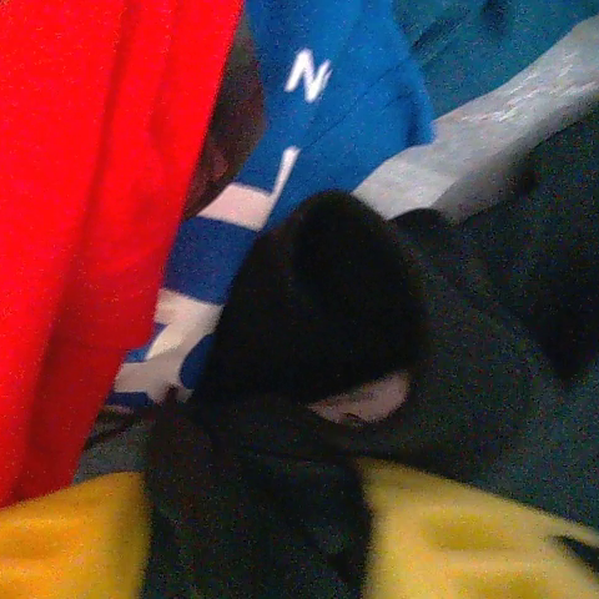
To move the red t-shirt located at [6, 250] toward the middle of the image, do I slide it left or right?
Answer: Right.
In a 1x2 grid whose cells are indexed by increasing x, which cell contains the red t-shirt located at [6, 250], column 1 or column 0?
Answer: Column 0.
